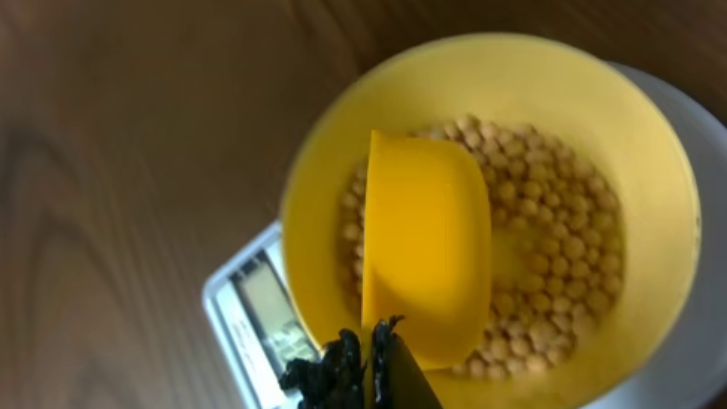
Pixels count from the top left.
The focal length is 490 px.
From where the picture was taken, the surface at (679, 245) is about 13 centimeters away.
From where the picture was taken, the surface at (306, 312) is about 15 centimeters away.
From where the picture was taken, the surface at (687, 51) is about 22 centimeters away.
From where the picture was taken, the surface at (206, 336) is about 25 centimeters away.
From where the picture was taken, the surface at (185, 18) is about 34 centimeters away.
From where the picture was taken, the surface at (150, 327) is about 27 centimeters away.
